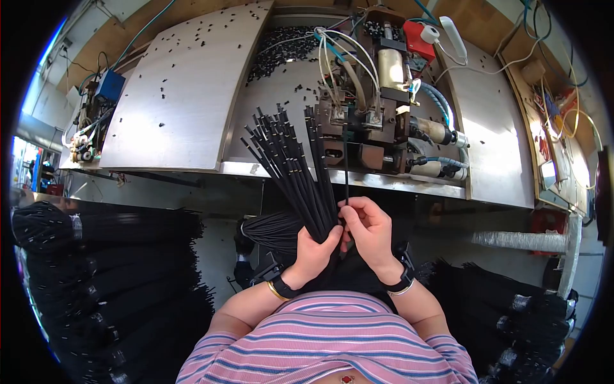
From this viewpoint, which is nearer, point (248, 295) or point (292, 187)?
point (292, 187)

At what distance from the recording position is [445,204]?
0.864m

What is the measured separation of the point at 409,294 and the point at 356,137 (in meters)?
0.312

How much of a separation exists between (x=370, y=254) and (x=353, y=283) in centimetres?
20.8

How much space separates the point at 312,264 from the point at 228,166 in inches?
9.29

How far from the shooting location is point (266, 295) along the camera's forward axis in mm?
345

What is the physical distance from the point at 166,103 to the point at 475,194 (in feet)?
2.461

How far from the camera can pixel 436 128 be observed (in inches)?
10.35

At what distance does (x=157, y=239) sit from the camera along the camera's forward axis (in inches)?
18.96

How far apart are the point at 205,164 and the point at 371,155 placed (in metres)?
0.289

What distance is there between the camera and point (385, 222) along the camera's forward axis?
0.906 feet

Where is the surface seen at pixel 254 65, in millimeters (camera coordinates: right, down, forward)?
(-167, -379, 459)

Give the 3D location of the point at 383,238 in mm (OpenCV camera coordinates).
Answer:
(107, 63, 276)

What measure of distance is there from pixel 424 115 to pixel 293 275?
0.516 m

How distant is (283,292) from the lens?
326 mm

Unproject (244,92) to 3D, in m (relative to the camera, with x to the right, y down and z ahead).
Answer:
(-0.185, -0.283, 0.461)

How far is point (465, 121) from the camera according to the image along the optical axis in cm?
33.5

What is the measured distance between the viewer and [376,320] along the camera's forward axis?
22.4 centimetres

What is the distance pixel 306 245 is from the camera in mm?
312
